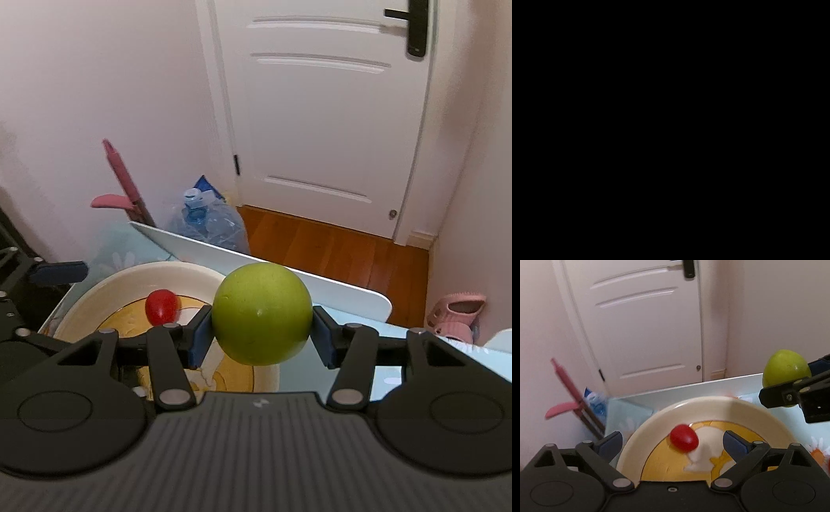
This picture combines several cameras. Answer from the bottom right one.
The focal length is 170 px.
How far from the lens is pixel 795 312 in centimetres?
44.9

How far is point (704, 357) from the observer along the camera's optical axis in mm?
1254

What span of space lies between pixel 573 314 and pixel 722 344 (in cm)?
103.7

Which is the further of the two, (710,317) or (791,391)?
(710,317)

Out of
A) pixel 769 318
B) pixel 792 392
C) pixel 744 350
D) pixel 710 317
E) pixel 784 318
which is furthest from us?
pixel 710 317

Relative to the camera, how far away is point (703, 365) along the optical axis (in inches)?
51.09

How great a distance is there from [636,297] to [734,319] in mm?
607

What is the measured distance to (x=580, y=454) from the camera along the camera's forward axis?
0.08 meters

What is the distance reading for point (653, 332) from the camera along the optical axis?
1.07 metres

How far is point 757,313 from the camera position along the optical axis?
0.70m

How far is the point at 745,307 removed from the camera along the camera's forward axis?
794 mm

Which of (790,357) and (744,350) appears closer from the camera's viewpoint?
(790,357)

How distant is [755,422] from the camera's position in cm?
19.6

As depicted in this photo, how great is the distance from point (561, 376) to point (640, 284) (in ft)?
2.62

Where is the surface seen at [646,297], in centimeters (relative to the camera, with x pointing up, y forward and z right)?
(51.9, 90.8, -16.4)

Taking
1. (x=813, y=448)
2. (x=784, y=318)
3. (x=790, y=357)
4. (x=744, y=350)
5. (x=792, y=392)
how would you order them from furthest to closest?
(x=744, y=350) > (x=784, y=318) > (x=813, y=448) > (x=790, y=357) > (x=792, y=392)

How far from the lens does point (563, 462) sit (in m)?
0.07

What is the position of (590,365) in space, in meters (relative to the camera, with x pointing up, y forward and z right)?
(0.150, 1.123, -0.608)

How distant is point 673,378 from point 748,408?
1154 millimetres

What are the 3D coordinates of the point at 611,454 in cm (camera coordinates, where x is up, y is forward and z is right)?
(-5.3, 11.9, -4.9)

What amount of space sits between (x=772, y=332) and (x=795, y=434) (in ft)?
1.91

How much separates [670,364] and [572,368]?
0.68 metres
